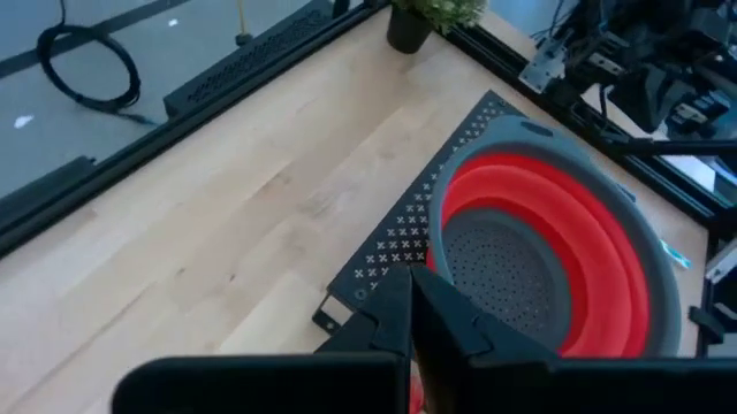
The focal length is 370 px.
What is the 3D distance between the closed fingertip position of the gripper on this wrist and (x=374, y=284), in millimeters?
193

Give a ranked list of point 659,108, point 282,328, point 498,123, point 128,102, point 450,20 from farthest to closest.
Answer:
1. point 128,102
2. point 450,20
3. point 659,108
4. point 282,328
5. point 498,123

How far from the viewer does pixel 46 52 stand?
1.455 m

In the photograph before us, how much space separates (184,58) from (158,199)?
1.519 metres

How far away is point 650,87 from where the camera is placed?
0.448 metres

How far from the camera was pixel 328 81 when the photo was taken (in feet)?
1.911

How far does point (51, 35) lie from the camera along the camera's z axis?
4.904ft

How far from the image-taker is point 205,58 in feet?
5.520

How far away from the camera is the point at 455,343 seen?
0.208 ft

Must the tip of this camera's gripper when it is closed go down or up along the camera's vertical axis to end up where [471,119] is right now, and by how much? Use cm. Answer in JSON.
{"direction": "up", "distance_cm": 12.3}

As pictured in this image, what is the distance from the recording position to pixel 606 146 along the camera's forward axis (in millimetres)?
686

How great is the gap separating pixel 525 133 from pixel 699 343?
0.505 meters

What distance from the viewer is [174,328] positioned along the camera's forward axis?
0.365m

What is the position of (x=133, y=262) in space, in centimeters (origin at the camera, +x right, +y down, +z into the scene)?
(-24.7, 5.4, 38.2)

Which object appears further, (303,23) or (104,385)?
(303,23)

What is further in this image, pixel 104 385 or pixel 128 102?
pixel 128 102

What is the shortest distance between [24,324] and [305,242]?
26.8cm

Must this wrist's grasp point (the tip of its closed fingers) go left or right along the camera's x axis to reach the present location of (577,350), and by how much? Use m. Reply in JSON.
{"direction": "right", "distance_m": 0.151}

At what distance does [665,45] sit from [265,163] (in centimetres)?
51.3

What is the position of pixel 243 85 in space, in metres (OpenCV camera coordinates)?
(-0.176, -0.172, 0.511)

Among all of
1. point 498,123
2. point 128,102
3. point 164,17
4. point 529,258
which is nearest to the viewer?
point 498,123

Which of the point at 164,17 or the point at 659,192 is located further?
the point at 164,17

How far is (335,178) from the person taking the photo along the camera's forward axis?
501mm

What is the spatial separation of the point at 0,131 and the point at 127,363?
1452mm

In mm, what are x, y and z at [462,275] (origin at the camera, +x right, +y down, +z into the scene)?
(76, 54, 313)

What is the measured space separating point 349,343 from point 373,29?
709mm

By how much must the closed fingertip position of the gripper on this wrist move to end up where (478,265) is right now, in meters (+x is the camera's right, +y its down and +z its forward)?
(0.082, 0.028, 0.212)
